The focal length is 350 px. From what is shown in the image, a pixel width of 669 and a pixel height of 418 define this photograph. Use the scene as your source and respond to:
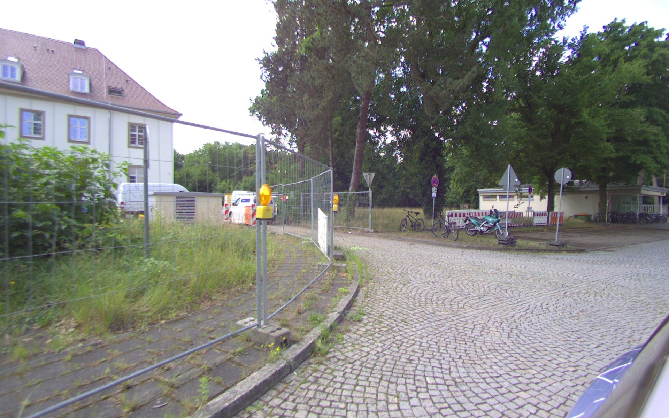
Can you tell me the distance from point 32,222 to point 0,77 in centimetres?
461

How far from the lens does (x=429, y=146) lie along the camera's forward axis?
21.6m

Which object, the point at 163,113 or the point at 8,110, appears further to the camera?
the point at 8,110

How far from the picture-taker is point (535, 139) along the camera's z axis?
24.1 m

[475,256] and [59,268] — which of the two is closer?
[59,268]

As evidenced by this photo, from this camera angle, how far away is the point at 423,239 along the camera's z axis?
14.1 metres

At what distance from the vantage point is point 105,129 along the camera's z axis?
98.2 feet

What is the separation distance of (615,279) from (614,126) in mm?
23466

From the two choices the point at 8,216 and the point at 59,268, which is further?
the point at 8,216

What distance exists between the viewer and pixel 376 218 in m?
19.0

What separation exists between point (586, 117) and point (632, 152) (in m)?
9.68

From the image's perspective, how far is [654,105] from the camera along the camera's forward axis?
2894 centimetres

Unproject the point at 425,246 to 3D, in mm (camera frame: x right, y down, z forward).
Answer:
(3358, 1388, 12100)

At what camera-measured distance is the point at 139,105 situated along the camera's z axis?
7.85 ft

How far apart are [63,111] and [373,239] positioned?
95.1 ft

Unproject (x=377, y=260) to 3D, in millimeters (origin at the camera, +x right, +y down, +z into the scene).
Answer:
(1163, 1306, 8474)

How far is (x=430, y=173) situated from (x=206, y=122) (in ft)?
66.4

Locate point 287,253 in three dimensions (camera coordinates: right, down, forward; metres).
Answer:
(-1.06, 1.16, 8.64)

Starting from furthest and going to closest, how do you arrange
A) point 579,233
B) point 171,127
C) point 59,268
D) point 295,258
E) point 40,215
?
1. point 171,127
2. point 579,233
3. point 295,258
4. point 40,215
5. point 59,268

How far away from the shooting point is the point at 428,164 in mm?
23197

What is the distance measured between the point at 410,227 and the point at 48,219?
50.6ft

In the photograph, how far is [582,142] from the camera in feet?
84.5

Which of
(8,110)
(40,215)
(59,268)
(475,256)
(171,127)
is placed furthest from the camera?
(171,127)
